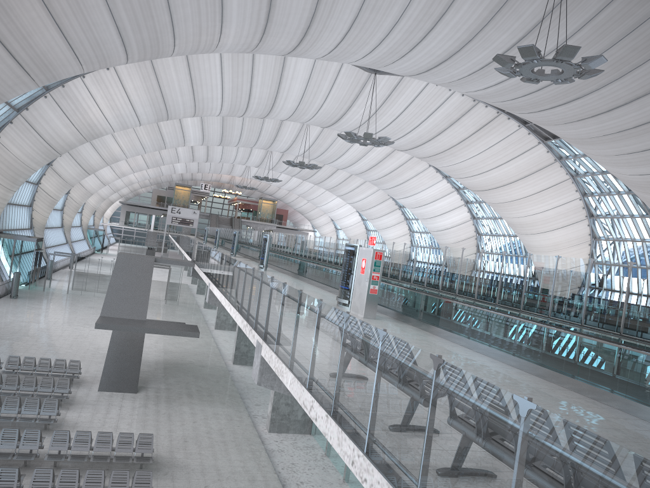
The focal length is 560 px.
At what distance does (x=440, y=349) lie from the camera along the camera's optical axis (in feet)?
36.7

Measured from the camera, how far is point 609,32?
25351 millimetres

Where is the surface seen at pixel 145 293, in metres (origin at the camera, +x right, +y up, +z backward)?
(-7.49, -2.05, -23.42)

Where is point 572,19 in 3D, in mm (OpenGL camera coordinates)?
(10967, 9928, -24907)

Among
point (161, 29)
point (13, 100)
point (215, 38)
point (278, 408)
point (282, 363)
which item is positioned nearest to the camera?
point (282, 363)

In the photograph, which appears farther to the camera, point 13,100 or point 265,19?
point 13,100

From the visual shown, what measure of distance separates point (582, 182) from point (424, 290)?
114 feet

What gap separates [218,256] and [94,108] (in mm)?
26078

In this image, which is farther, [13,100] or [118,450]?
[13,100]

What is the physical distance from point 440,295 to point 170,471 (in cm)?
890

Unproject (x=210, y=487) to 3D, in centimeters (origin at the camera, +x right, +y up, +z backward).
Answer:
(-301, -637, -1477)

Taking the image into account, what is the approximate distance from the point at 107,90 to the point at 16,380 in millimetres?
23946

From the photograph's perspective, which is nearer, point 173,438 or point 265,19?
point 173,438

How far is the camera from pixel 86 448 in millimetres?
14849

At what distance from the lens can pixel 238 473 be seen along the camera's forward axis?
52.0ft

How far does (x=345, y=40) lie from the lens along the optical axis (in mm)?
27155

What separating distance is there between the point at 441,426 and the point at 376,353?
1227 millimetres

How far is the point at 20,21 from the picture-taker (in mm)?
20687

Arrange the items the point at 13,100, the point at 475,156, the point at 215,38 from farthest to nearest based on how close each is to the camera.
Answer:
the point at 475,156, the point at 13,100, the point at 215,38

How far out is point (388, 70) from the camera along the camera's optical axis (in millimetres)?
32701

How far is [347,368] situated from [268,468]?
12443 millimetres

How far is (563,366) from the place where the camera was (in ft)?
30.3

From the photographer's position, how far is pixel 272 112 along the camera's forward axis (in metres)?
45.0
